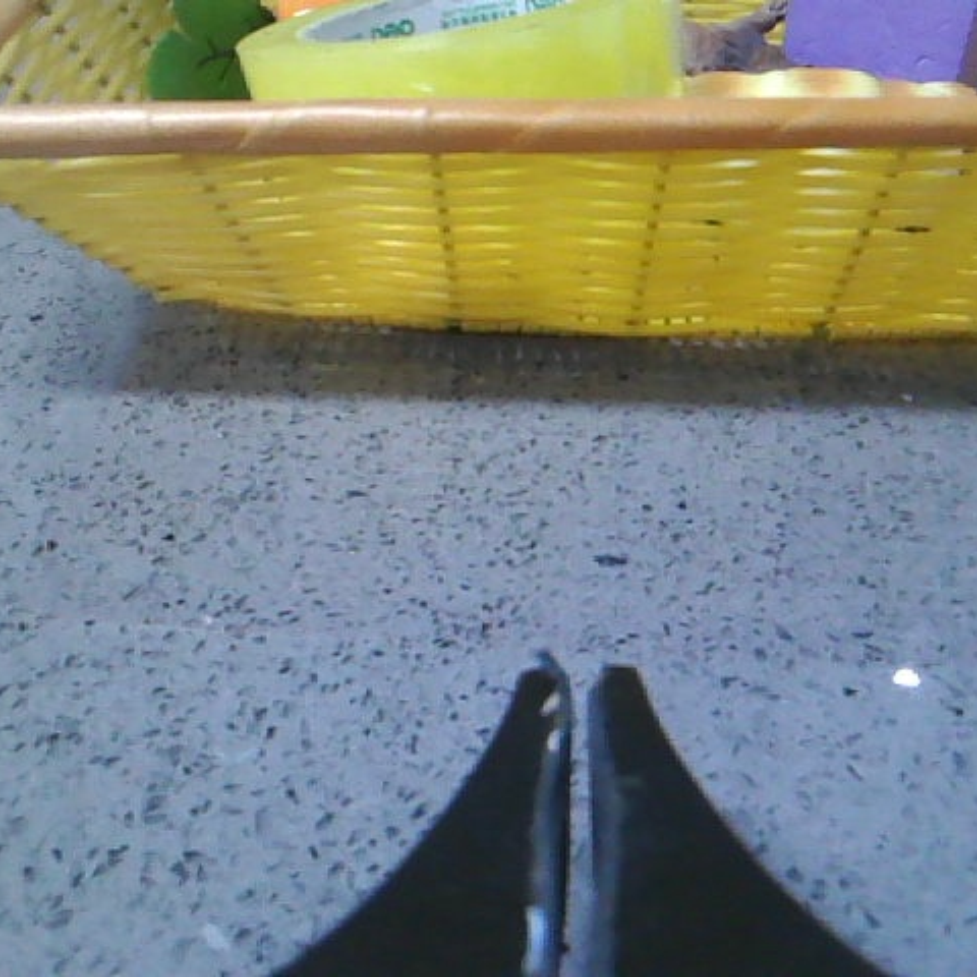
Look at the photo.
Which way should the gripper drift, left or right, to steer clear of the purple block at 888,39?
left
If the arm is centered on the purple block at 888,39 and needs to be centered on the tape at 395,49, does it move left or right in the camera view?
left
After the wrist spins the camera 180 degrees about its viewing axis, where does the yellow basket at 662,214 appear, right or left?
left
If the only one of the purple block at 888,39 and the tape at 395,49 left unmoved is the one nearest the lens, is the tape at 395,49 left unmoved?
yes
